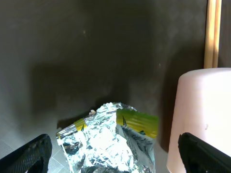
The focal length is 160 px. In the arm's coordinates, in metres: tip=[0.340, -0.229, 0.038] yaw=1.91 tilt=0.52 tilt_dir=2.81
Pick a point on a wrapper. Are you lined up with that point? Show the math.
Wrapper: at (105, 134)
Spot straight below the gripper: (100, 125)
Gap right in the picture ~ 0.004 m
Gap up in the picture ~ -0.008 m
Picture right, in the arm's axes = (cos(yaw), sin(yaw)) = (cos(1.91), sin(1.91)) = (-0.333, 0.943)
Picture up, in the arm's axes = (-sin(yaw), cos(yaw)) = (-0.943, -0.333)
Move = gap right * picture right + gap up * picture up = 0.004 * (-0.333, 0.943) + (-0.008) * (-0.943, -0.333) = (0.006, 0.006) m
Goal = tip + move = (0.340, -0.229) + (0.006, 0.006) = (0.346, -0.223) m
Length of the move = sqrt(0.006**2 + 0.006**2) = 0.008 m
Lined up (within 0.02 m)? 0.008 < 0.02, so yes
